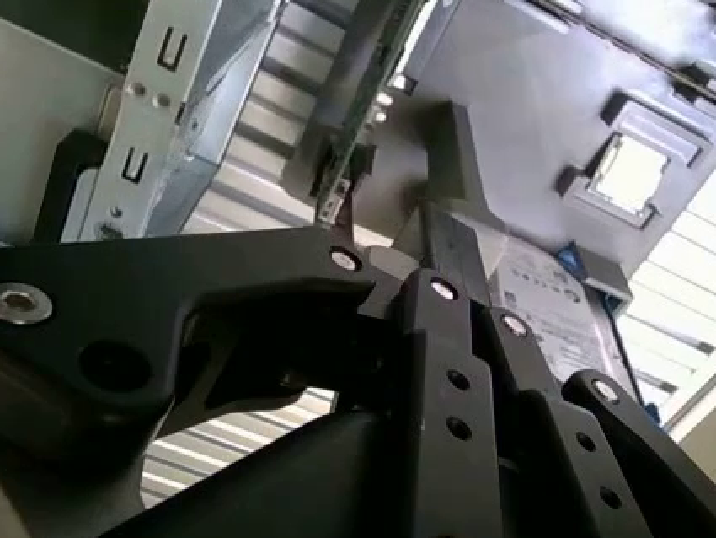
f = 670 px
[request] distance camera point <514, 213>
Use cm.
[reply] The camera is 38.0 centimeters from point <514, 213>.
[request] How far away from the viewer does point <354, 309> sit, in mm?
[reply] Roughly 110 millimeters.
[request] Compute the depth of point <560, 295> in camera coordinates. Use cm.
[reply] Approximately 35.0 centimeters.
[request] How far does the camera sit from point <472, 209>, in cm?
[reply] 24.3 centimeters or so.
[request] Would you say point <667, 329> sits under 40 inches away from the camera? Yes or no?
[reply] Yes.
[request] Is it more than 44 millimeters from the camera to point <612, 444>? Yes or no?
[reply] Yes.
